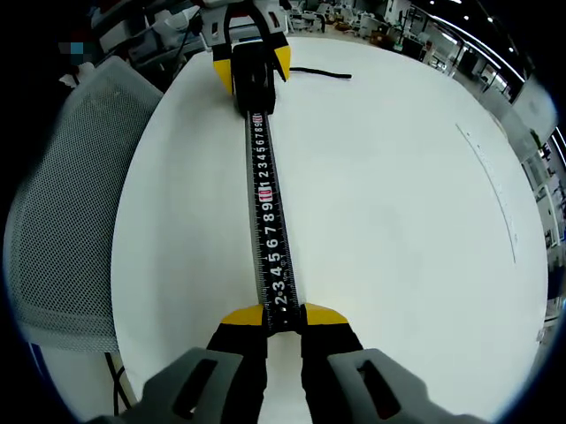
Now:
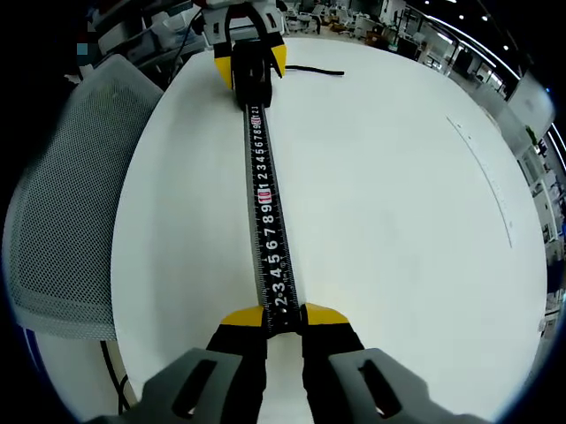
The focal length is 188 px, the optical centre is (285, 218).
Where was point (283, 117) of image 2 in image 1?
[286, 122]
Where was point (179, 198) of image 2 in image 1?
[178, 208]
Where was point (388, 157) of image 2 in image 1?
[395, 166]
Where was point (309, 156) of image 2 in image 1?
[314, 165]
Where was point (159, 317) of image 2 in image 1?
[159, 329]
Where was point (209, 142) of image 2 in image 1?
[209, 148]
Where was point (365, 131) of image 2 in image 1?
[372, 137]
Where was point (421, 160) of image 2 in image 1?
[428, 168]
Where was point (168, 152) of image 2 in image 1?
[167, 158]
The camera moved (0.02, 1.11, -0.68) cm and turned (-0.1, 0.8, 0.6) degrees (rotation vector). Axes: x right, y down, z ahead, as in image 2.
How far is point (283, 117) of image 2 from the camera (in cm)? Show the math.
Same point in image 1: (286, 122)
Lens distortion: too large to triangulate
Depth by eye ≈ 20.3 cm
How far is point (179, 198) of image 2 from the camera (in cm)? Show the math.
Same point in image 1: (178, 208)
Lens distortion: too large to triangulate
Depth by eye ≈ 16.1 cm
